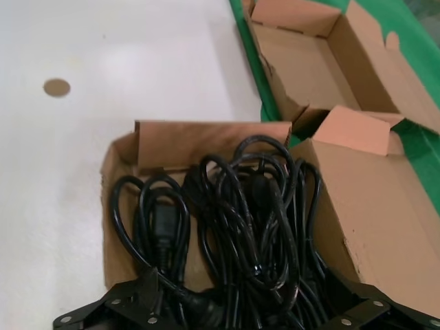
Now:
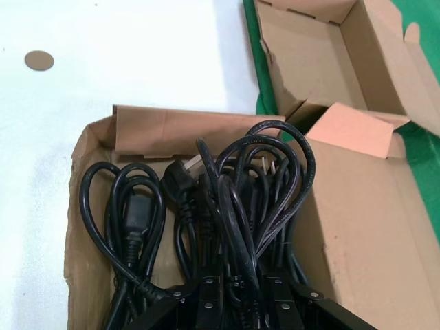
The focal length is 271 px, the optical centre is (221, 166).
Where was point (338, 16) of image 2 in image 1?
[324, 30]
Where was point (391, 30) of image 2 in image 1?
[373, 39]
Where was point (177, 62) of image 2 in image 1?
[183, 81]
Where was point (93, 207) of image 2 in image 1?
[124, 219]
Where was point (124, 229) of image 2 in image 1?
[153, 237]
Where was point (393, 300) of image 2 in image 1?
[415, 288]
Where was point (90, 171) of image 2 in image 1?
[117, 185]
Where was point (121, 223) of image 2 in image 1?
[149, 231]
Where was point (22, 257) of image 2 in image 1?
[56, 273]
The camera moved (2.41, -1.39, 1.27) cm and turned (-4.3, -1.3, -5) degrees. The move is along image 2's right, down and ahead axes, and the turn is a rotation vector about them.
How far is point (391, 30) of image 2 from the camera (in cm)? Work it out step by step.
Match in image 1: (373, 39)
Lens distortion: small
With the camera's turn undone = (373, 39) rotated by (4.3, 1.3, 5) degrees = (399, 26)
Disparity in x = 399 - 391 = 8 px, too small to triangulate
Depth by eye ≈ 51.9 cm
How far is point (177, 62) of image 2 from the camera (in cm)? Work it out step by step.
Match in image 1: (183, 81)
Lens distortion: small
With the camera's turn undone = (183, 81) rotated by (4.3, 1.3, 5) degrees = (197, 56)
Disparity in x = 197 - 177 = 20 px
Pixels from centre = 197 - 221 = -24 px
Depth = (focal length · move right - pixels from centre · move ahead) / disparity = (271 · 2.41 - (-24) · 1.27) / 20 = (653.11 - (-30.48)) / 20 = 683.59 / 20 = 34.2 cm
